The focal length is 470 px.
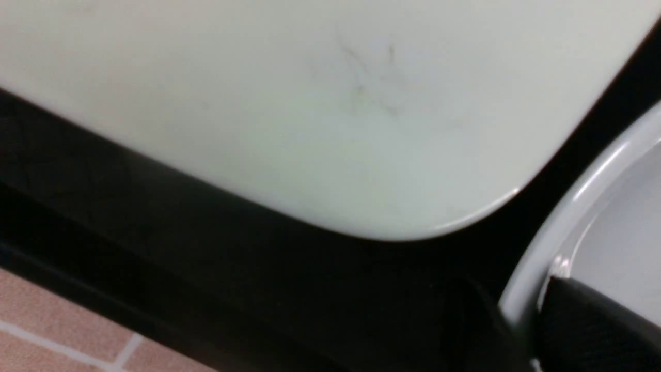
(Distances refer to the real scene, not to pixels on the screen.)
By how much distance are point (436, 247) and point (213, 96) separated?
0.075 meters

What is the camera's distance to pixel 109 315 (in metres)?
0.114

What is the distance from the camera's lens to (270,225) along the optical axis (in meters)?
0.125

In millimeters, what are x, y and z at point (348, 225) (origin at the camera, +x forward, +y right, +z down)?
(99, 2, 6)

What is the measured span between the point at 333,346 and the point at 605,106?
102 mm

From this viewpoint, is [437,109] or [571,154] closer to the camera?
[437,109]

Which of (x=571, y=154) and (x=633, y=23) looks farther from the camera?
(x=571, y=154)

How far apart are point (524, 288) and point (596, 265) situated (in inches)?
1.36

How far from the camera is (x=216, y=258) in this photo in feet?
0.413

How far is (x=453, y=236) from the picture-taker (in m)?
0.134

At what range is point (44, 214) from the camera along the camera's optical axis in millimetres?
112

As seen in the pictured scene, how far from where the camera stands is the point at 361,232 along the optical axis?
0.325 ft

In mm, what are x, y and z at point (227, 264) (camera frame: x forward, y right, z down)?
(127, -31, 19)

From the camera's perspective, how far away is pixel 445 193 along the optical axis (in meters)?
0.101

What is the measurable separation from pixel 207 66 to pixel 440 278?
0.088 metres

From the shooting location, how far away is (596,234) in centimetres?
12.6
